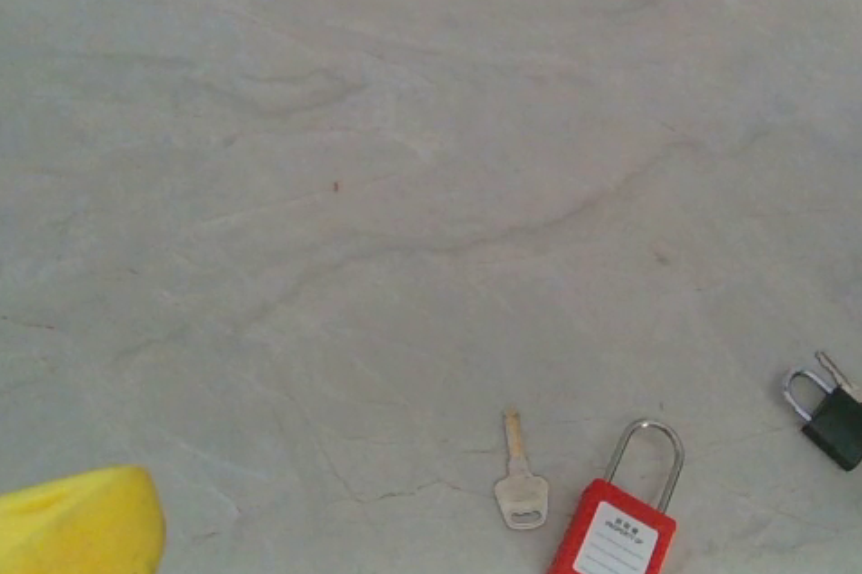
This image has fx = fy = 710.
Gust hitting the red padlock at (611, 556) on its outward-facing side: would it move left or right in the photo?
Answer: left
A tight bounding box around the red padlock at (611, 556) must grow to also include the small dark padlock at (843, 430). Which side edge has to be pushed outward, the right or left one?
Answer: right
Of the small dark padlock at (843, 430) and the key at (523, 493), how many sit further left in the photo than the key at (523, 493): one or none?
Answer: none
